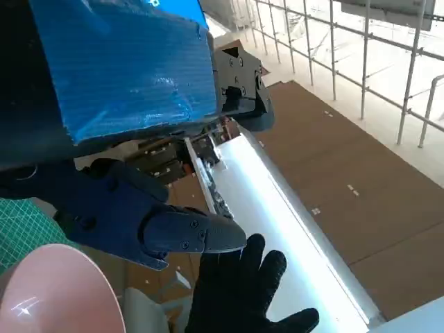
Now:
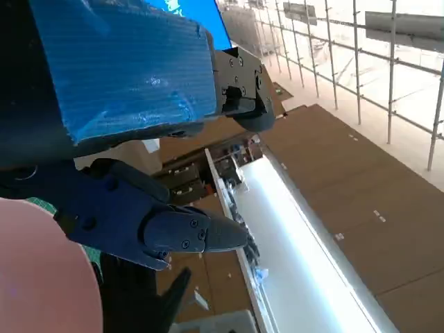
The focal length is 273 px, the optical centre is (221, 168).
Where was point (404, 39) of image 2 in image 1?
[377, 14]
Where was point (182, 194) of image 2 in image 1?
[160, 175]
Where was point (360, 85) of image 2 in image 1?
[335, 61]
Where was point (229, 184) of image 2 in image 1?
[207, 164]
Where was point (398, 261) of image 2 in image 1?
[370, 231]
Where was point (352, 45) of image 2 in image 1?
[328, 19]
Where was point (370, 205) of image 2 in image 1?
[344, 179]
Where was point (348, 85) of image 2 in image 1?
[323, 61]
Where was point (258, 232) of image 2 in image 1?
[236, 209]
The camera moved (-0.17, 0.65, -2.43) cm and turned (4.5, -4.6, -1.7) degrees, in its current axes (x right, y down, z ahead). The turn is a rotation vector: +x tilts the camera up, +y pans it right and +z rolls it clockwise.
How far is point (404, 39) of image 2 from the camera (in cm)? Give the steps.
In image 1: (377, 14)
Lens distortion: small
Corrected for the turn = (377, 14) rotated by (-4.5, 4.6, 1.7) degrees = (405, 39)
Parallax in x = 405 - 404 = 1 px, too small to triangulate
Depth by eye ≈ 270.0 cm
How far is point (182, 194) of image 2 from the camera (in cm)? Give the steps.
In image 1: (160, 175)
Lens distortion: small
Corrected for the turn = (160, 175) rotated by (-4.5, 4.6, 1.7) degrees = (182, 195)
Parallax in y = 195 - 194 = 1 px, too small to triangulate
Depth by eye ≈ 300.4 cm
